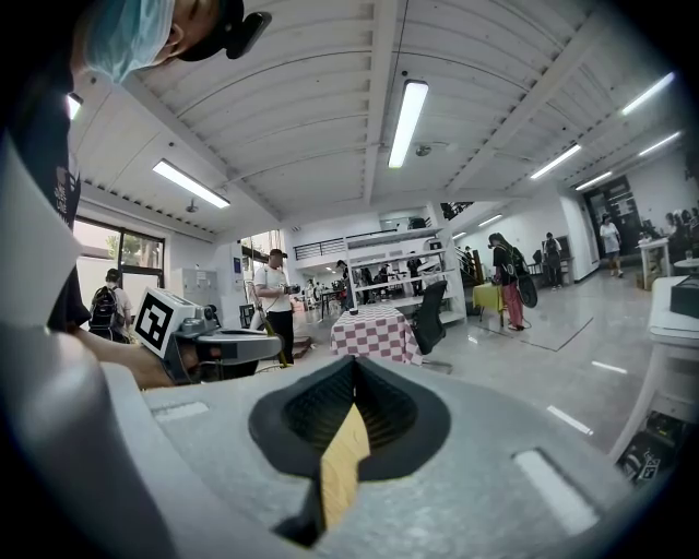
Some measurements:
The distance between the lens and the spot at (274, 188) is two hundred fifty-five centimetres.
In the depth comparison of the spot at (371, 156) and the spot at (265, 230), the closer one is the spot at (371, 156).
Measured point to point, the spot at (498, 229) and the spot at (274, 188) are five hundred eighty-eight centimetres apart.
